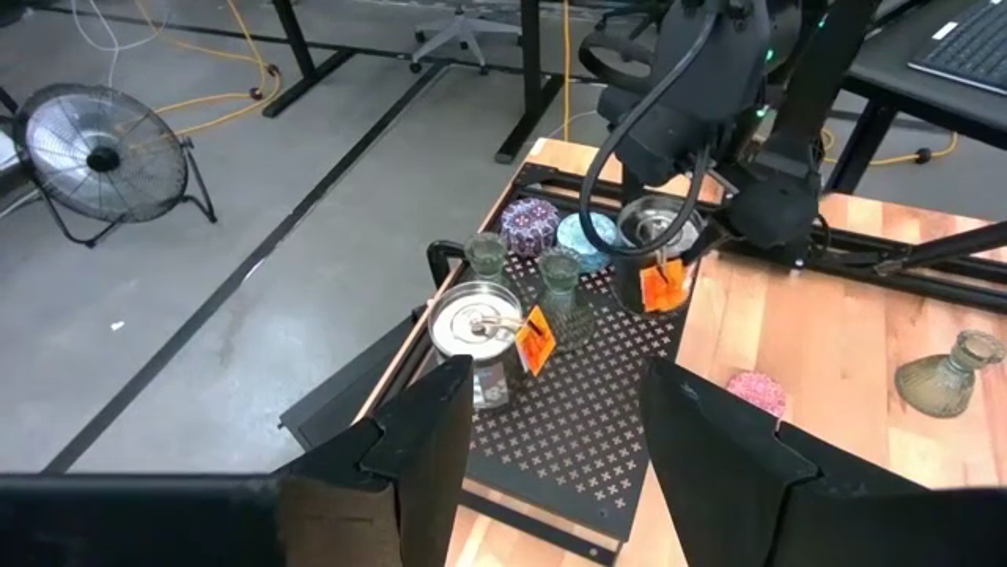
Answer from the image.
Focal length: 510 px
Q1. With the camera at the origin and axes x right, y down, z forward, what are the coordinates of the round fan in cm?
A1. (-153.5, -50.4, 192.2)

